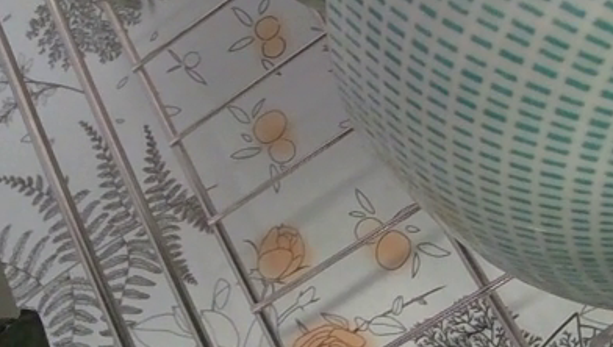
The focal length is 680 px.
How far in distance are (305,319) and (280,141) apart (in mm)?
61

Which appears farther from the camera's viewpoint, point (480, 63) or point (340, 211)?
point (340, 211)

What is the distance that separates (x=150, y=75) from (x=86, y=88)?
25 mm

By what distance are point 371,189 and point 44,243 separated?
0.127 meters

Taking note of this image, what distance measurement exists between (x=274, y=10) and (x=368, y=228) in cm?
8.7

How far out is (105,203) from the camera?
25.8 centimetres

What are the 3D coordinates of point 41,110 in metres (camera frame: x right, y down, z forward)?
(-0.104, -0.025, 0.272)

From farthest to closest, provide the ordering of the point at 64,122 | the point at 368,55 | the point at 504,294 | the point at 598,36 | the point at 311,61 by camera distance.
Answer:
1. the point at 64,122
2. the point at 311,61
3. the point at 504,294
4. the point at 368,55
5. the point at 598,36

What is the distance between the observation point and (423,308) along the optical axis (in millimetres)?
219

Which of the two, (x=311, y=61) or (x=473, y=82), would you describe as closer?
(x=473, y=82)

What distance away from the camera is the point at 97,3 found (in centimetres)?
26.7

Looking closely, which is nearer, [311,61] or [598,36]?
[598,36]

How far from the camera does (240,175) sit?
24.3cm

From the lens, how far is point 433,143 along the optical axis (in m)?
0.085

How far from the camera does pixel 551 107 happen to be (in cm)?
7.0

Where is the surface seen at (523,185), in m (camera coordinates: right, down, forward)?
(0.025, 0.001, 0.078)

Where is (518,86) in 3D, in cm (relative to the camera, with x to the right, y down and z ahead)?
(2.3, -0.9, 7.1)

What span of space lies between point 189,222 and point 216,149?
0.028 metres

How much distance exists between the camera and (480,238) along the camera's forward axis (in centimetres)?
9.4

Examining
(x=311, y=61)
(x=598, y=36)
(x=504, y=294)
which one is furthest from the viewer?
(x=311, y=61)

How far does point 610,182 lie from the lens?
71 millimetres

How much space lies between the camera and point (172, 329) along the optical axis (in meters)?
0.244
